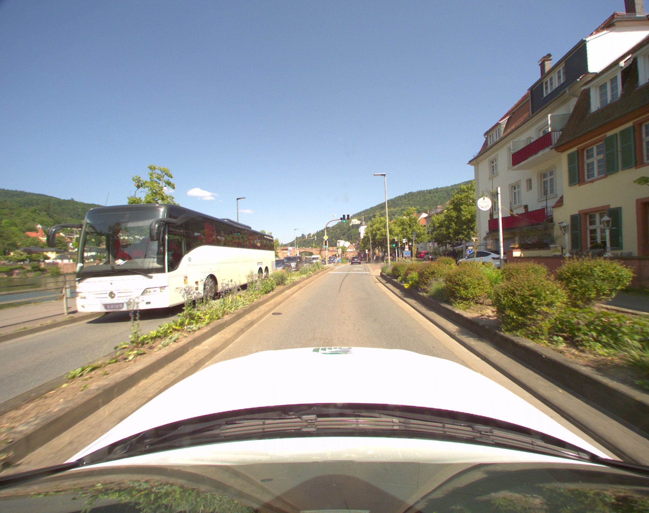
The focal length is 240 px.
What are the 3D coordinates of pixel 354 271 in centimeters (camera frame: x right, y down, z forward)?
(230, 149, 2215)

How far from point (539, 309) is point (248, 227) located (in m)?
13.0

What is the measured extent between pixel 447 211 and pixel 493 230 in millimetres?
22534

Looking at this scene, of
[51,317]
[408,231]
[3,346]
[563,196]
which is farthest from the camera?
[408,231]

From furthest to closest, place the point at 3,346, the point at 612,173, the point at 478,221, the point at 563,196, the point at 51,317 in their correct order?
the point at 478,221 → the point at 563,196 → the point at 612,173 → the point at 51,317 → the point at 3,346

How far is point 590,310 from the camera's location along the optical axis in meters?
3.23

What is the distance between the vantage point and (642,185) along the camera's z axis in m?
9.88

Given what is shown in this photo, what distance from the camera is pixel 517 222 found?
54.2 ft

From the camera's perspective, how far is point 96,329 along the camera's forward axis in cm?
637

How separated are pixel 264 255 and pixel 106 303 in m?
9.81

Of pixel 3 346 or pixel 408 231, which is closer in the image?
pixel 3 346

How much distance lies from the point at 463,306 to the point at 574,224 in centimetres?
1253

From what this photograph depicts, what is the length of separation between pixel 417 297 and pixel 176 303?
734 cm

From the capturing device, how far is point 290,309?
695 centimetres

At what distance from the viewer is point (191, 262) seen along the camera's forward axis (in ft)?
26.2

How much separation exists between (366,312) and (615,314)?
4438 millimetres

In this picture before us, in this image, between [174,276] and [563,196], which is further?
[563,196]

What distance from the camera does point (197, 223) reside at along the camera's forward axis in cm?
937

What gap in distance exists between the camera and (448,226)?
40.4 m

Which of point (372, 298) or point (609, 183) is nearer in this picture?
point (372, 298)

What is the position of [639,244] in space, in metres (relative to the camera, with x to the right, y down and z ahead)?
(12.89, -0.43, 10.08)

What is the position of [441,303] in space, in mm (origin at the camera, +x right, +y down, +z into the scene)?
(2727, 1164, 5903)

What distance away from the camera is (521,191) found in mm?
18540
